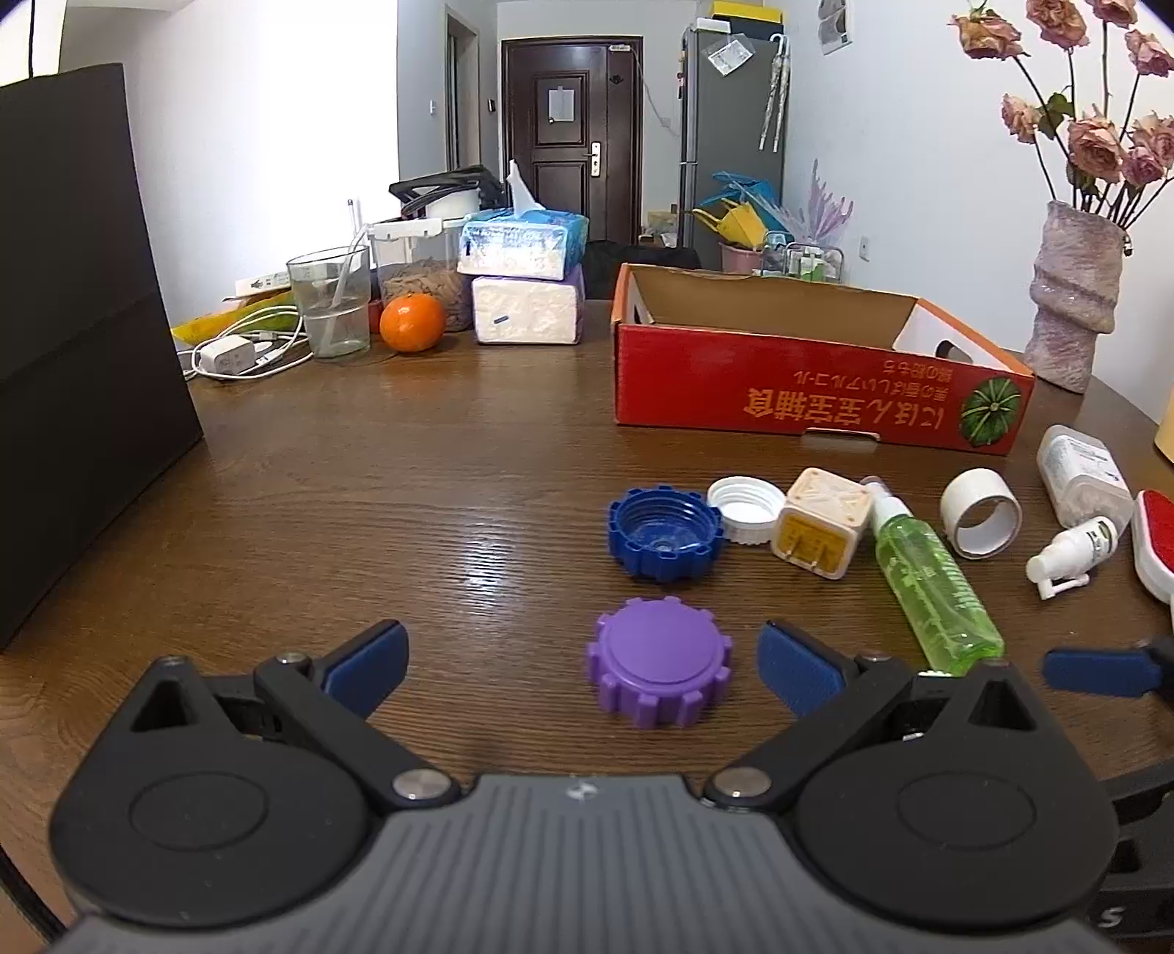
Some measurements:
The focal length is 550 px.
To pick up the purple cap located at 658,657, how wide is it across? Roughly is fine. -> Approx. 50 mm
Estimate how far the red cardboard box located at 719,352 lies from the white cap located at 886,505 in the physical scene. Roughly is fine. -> Approx. 140 mm
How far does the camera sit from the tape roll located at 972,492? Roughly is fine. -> Approx. 232 mm
